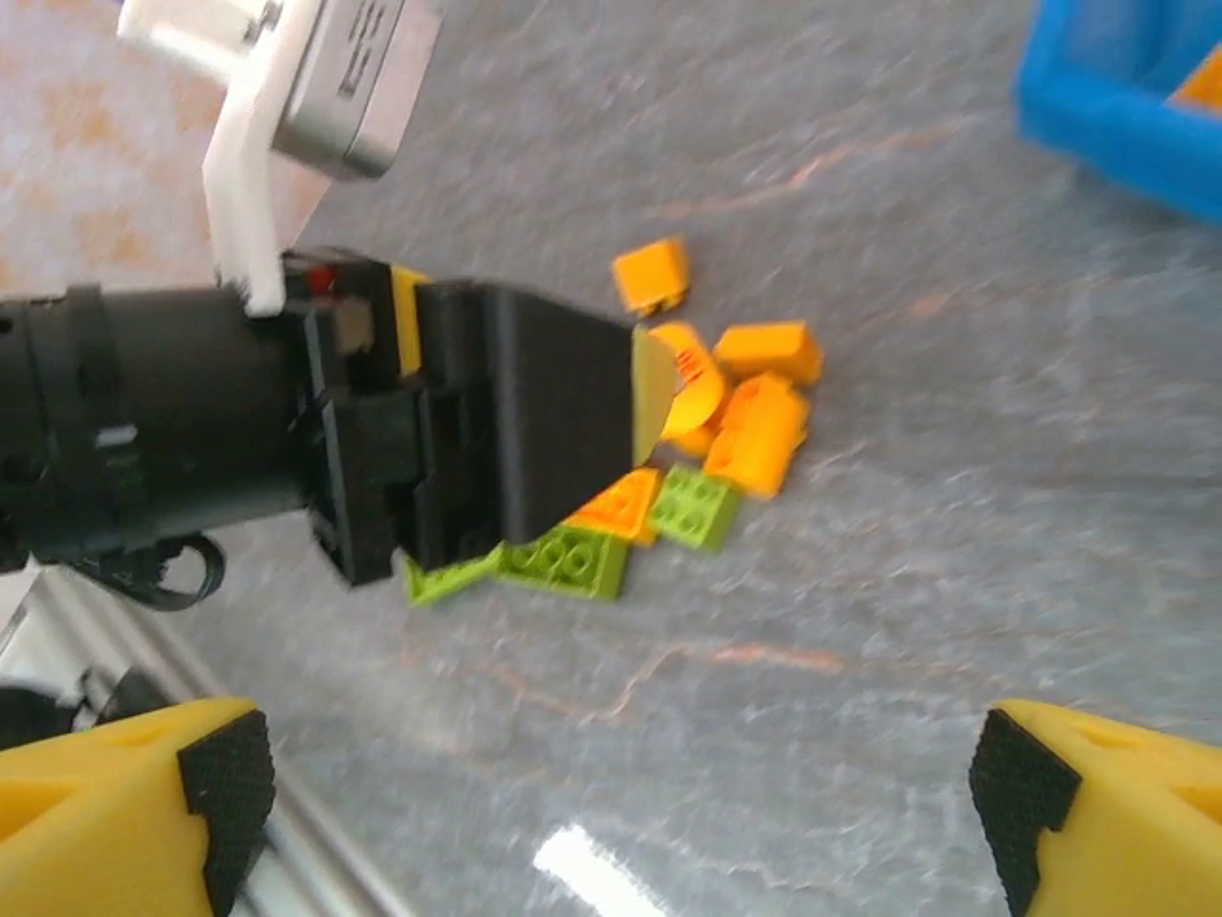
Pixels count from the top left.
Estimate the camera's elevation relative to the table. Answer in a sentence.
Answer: It's 31.8 centimetres up.
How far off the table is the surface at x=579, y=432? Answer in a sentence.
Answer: Its height is 18.8 centimetres.
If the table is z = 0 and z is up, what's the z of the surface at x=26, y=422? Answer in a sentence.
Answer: Its height is 26.4 centimetres.
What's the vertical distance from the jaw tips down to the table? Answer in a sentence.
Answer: I'd estimate 23.1 centimetres.
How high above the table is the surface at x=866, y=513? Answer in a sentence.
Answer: Its height is 0.0 centimetres.
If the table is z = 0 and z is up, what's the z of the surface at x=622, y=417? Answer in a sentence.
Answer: Its height is 17.9 centimetres.
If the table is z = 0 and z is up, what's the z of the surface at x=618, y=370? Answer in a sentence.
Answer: Its height is 18.7 centimetres.
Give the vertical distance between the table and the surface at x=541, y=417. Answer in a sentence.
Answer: It's 19.9 centimetres up.
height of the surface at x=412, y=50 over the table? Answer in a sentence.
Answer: It's 24.4 centimetres up.
